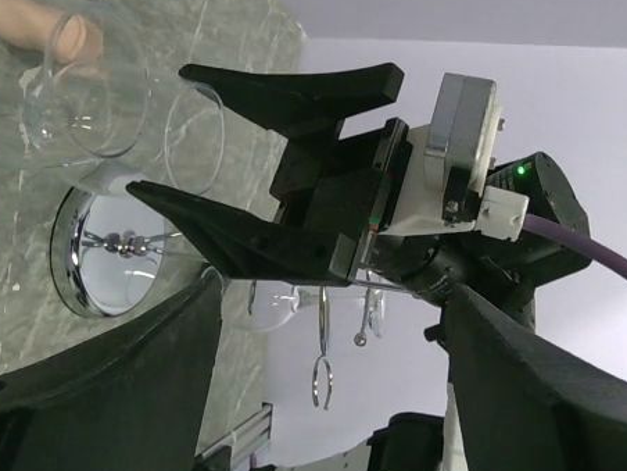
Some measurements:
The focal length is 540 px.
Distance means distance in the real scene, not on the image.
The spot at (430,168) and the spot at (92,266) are 38 cm apart.
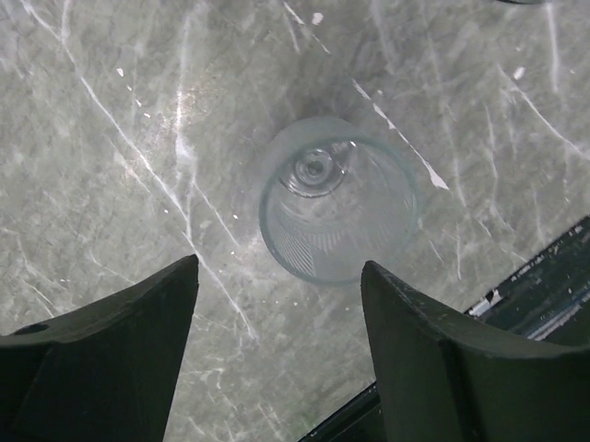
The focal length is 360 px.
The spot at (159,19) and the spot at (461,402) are 25 cm apart.
